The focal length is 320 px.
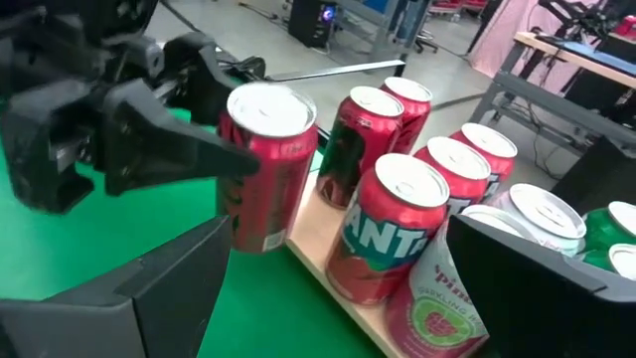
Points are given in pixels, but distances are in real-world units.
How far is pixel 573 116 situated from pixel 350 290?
2696mm

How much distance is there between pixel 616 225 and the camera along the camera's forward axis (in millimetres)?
245

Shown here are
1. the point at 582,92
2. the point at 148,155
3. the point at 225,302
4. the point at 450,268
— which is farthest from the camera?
the point at 582,92

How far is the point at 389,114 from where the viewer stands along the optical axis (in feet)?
0.967

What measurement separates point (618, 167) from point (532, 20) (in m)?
2.906

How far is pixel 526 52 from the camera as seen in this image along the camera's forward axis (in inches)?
108.37

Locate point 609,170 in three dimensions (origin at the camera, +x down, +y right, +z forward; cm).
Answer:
(-3.9, 158.5, 172.3)

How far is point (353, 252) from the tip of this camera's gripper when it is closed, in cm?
14.2

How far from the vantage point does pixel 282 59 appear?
3024 millimetres

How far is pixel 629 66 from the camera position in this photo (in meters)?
2.116

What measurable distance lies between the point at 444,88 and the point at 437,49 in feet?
4.783

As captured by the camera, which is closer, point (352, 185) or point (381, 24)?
point (352, 185)

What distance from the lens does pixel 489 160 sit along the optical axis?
287 millimetres

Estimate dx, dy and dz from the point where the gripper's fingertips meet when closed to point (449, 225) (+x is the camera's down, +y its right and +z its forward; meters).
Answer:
(-0.003, 0.035, 0.000)

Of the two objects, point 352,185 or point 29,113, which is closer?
point 29,113

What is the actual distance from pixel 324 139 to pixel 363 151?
226 mm

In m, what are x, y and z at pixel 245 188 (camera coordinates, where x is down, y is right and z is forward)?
(0.007, -0.045, 0.208)

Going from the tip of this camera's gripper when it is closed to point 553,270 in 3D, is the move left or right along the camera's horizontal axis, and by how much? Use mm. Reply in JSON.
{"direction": "right", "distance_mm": 39}

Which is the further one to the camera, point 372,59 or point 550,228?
point 372,59

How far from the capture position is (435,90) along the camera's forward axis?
333.9cm

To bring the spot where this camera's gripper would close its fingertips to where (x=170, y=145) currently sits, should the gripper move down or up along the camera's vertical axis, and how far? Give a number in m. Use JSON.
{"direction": "up", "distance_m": 0.036}

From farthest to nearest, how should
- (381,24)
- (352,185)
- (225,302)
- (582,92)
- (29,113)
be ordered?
(381,24) → (582,92) → (352,185) → (225,302) → (29,113)

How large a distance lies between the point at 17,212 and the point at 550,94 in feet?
9.605

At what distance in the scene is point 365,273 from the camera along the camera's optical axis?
0.812 feet

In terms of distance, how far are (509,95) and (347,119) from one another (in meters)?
3.120

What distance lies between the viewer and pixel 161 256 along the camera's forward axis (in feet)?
0.241

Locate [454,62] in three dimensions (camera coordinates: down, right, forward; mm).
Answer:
(-1592, 1909, 4418)
